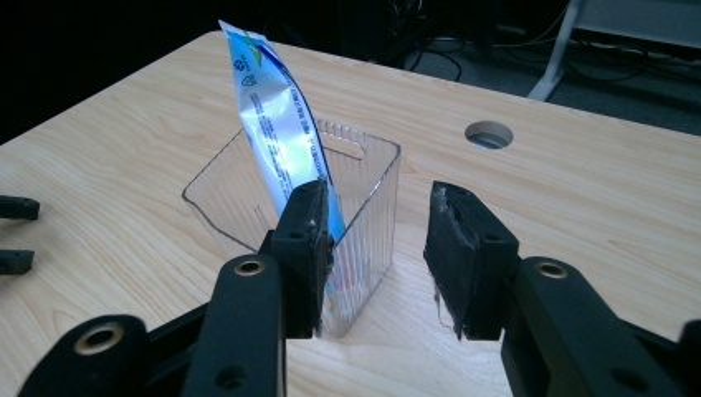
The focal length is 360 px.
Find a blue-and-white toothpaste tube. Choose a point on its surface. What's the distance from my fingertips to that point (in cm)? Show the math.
Where the fingertips would meet: pixel (378, 219), depth ≈ 11.2 cm
Blue-and-white toothpaste tube: pixel (273, 110), depth ≈ 22.5 cm
Ahead = object depth - fingertip depth = 22.5 - 11.2 = 11.3 cm
Right of the fingertips ≈ -5.7 cm
Down from the fingertips ≈ -6.2 cm
Straight-line distance = sqrt(ahead^2 + right^2 + down^2) = sqrt(11.3^2 + (-5.7)^2 + (-6.2)^2) = 14.1 cm
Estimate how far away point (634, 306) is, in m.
0.248
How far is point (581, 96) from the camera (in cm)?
148.8
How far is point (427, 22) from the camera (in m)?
1.798
